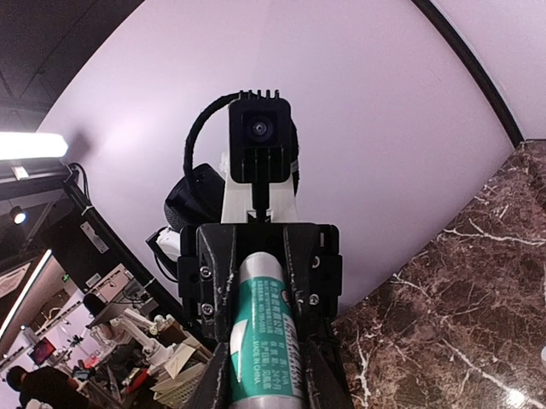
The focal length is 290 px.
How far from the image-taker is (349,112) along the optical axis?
2.041ft

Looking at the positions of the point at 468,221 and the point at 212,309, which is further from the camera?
the point at 468,221

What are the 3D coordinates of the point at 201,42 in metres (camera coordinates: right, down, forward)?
(-0.150, -0.385, 0.608)

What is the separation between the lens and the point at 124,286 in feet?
2.750

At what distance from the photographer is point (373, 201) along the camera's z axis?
2.134ft

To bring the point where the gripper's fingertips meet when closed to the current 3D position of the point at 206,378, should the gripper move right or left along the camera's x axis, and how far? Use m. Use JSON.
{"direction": "left", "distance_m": 0.016}

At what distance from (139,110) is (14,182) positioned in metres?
0.338

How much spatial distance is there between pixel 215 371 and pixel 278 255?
0.314 feet

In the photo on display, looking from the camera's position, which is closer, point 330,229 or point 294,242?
point 294,242

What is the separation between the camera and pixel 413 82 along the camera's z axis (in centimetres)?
60.3

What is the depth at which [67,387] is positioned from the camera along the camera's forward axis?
175.0 cm

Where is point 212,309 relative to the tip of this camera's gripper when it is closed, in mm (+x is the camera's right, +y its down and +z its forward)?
(-29, 6, 59)

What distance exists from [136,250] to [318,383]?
0.723 meters

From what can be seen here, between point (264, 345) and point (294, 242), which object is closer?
point (264, 345)

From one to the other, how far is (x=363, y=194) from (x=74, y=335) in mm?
3726

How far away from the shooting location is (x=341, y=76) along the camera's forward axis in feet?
1.999

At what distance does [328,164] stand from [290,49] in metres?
0.281

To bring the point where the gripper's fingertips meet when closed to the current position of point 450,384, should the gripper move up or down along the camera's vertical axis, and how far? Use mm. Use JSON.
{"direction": "down", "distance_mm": 194}

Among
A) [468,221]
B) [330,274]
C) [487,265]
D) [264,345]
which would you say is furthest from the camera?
[468,221]

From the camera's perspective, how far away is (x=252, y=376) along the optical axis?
7.0cm

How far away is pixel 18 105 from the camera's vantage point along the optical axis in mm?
2106

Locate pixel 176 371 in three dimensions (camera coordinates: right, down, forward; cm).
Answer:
(-25.4, 47.3, 71.6)

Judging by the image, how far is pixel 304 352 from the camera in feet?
0.269

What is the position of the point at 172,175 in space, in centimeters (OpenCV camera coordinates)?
(-21.7, -7.0, 66.2)

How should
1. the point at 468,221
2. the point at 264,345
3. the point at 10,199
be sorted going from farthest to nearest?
the point at 468,221 → the point at 10,199 → the point at 264,345

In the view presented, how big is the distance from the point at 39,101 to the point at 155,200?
9.817 ft

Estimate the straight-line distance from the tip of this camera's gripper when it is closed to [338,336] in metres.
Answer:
0.570
